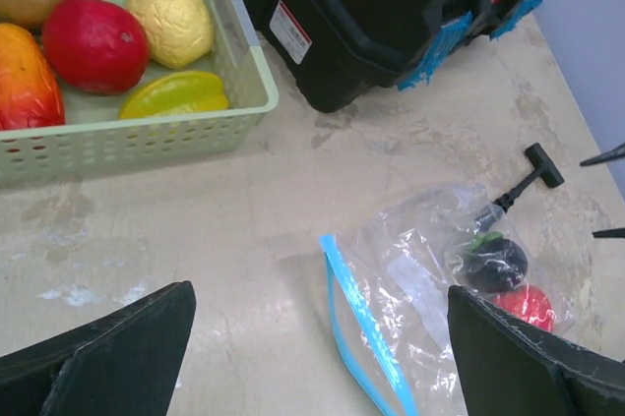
If the gripper is at the image centre, which way, left or right, must it move in the image to get away from the smooth red round fruit near x=95, y=43?
Answer: right
Would pushing the teal zip strip near x=339, y=271 away from the smooth red round fruit near x=95, y=43 send it rightward in this image?
Answer: yes
In top-left-origin pixel coordinates, is the y of the teal zip strip near x=339, y=271 minus the y of the smooth red round fruit near x=95, y=43 positive or negative?
Answer: positive
